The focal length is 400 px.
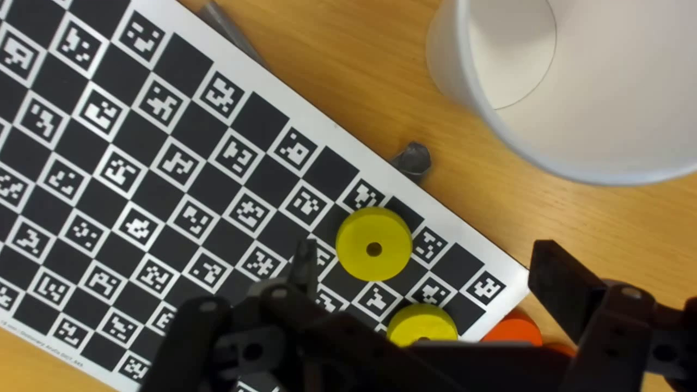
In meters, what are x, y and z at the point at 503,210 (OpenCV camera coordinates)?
(0.083, 0.007, 0.216)

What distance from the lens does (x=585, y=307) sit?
12.5 cm

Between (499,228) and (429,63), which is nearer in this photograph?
(429,63)

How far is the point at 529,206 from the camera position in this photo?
215 mm

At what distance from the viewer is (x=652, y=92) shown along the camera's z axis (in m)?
0.133

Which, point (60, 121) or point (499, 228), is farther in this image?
point (499, 228)

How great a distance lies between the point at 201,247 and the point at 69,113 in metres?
0.086

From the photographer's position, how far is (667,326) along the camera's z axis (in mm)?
110

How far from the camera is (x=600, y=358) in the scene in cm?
8.2

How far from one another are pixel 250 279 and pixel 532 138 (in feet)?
0.487

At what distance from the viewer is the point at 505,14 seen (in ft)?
0.602

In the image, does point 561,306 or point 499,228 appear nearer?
point 561,306

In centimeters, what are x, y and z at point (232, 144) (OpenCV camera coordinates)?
(-5.5, -2.5, 18.5)

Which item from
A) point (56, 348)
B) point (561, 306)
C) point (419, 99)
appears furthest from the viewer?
point (56, 348)

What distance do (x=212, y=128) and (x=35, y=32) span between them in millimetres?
84

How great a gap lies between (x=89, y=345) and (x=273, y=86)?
178mm

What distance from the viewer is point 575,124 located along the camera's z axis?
152 millimetres

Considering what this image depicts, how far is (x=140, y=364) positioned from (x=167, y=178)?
4.47 inches

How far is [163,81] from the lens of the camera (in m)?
0.177

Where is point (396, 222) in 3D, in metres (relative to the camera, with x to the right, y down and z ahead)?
(0.022, 0.011, 0.186)

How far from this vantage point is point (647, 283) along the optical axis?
229 mm

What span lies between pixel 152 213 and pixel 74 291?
0.066 metres

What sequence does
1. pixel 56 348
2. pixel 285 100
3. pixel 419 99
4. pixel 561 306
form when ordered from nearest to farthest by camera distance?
pixel 561 306 < pixel 285 100 < pixel 419 99 < pixel 56 348
